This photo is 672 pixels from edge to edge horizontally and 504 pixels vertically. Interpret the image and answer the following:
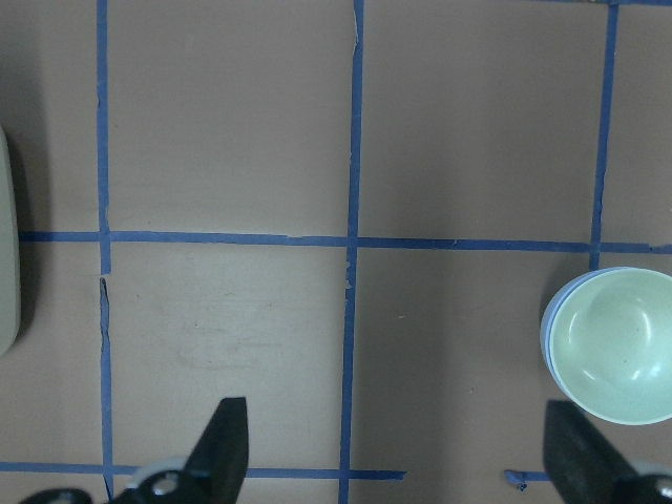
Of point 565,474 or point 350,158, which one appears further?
point 350,158

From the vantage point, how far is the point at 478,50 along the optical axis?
0.464 metres

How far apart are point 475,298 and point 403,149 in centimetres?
16.4

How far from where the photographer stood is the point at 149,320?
48.6cm

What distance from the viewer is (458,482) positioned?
1.657ft

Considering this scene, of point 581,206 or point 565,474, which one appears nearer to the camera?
point 565,474

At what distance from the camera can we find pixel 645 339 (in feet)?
1.544

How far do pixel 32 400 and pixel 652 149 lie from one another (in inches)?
26.31

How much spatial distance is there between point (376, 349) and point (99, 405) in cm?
28.7

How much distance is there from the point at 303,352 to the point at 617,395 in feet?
0.992

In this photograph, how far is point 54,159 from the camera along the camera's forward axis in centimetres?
47.1

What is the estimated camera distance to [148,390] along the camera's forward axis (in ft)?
1.616

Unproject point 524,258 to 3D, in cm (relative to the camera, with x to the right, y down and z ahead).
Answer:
(18.5, 0.5, 48.4)

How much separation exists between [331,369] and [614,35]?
42.5 cm

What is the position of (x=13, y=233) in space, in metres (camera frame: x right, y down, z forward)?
(-0.305, -0.019, 0.455)

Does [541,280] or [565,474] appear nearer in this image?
[565,474]

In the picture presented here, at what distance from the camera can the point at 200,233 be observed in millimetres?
478

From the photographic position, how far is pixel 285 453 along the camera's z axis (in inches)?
19.69

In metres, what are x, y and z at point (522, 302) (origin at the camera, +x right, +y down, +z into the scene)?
(0.184, 0.049, 0.489)

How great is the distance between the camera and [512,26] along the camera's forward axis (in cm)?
46.2

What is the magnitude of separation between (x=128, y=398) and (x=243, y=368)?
12.1cm
